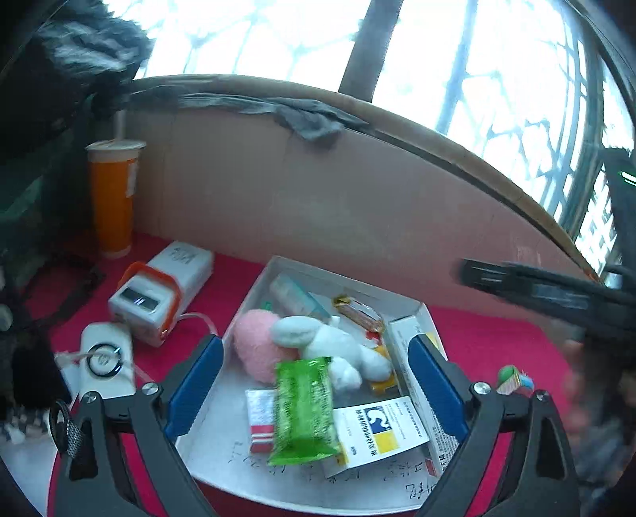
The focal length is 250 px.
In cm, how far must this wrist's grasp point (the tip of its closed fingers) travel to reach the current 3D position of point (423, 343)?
5.8

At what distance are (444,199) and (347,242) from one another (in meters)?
0.185

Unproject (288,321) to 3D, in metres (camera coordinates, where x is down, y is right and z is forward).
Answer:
(0.047, -0.024, 0.214)

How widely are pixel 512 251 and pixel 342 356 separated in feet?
1.580

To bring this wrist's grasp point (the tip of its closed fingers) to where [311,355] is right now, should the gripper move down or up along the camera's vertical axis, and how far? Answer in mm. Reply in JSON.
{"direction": "down", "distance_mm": 41}

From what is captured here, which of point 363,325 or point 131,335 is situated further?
point 363,325

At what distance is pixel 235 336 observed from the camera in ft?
0.710

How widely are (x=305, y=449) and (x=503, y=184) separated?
1.853ft

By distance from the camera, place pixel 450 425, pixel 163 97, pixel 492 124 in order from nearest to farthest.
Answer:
pixel 450 425 → pixel 163 97 → pixel 492 124

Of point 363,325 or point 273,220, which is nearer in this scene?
point 363,325

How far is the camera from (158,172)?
316mm

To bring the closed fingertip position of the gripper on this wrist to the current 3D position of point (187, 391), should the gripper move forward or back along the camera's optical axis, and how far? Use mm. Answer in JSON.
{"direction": "back", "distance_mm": 60}

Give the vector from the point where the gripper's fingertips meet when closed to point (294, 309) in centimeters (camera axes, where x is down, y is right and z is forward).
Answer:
(1.6, -2.6, 17.2)

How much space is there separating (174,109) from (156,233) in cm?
21.5

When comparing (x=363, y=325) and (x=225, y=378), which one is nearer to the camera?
(x=225, y=378)

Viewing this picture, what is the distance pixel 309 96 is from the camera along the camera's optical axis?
300 millimetres

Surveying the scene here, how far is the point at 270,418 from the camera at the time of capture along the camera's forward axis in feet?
0.517

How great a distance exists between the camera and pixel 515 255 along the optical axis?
42.2 cm

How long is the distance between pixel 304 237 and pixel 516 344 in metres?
0.541

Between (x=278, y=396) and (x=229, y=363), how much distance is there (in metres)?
0.077

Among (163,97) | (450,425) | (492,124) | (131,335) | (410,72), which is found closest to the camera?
(450,425)

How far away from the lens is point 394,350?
0.209m

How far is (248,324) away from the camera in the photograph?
0.222 meters

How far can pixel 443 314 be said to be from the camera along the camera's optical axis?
442 mm

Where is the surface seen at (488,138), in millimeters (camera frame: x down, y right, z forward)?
(-376, 501, 503)

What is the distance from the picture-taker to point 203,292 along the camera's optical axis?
300 millimetres

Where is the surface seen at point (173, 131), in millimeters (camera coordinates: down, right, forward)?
(-211, -220, 287)
